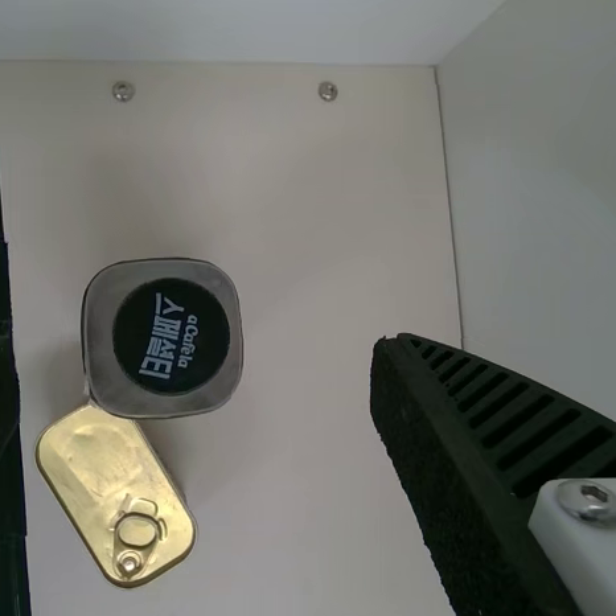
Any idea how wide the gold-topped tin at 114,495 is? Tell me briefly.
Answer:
Roughly 5.4cm.
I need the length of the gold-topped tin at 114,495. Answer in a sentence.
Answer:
I make the gold-topped tin at 114,495 about 9.8cm.
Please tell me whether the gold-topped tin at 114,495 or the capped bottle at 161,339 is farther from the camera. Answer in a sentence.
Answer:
The gold-topped tin is further.
